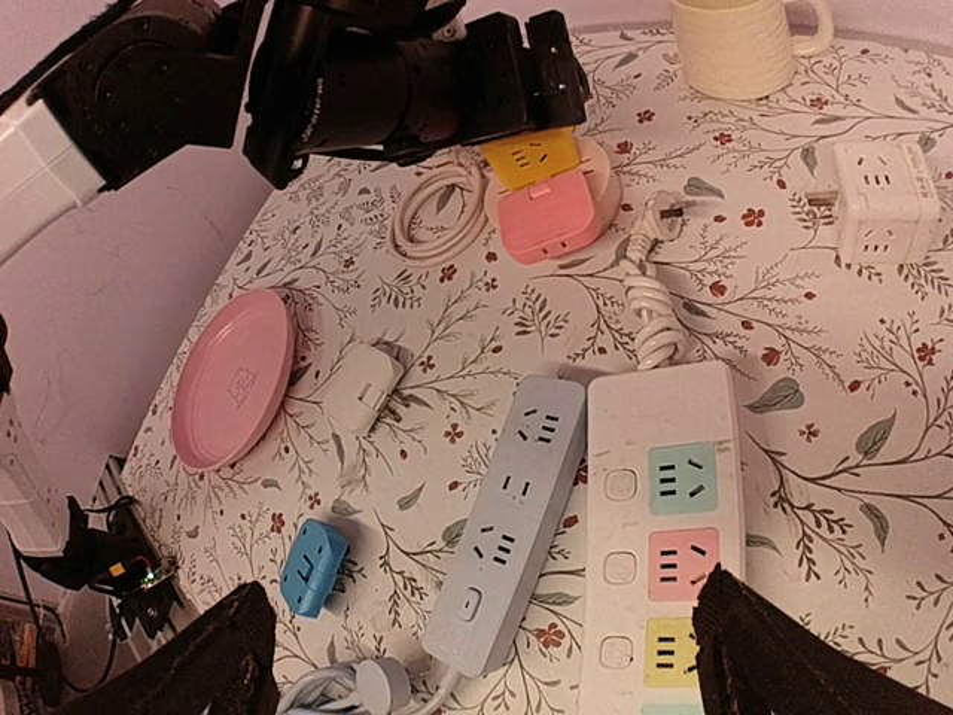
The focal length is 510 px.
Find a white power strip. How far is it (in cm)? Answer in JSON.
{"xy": [670, 551], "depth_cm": 21.5}
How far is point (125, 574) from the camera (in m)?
0.409
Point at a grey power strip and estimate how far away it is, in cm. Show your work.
Location: (507, 536)
Edges: (471, 510), (552, 541)
Apparent size = √((552 - 471)² + (541 - 510)²) = 87 px
Physical size ≈ 4.8 cm
Depth = focal length × physical size / apparent size = 510 × 4.8 / 87 = 28.1 cm
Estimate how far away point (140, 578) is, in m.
0.421
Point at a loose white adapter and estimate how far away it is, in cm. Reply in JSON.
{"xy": [365, 391], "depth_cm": 36.9}
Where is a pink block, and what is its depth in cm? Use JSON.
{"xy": [539, 221], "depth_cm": 32.1}
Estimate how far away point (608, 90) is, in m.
0.412
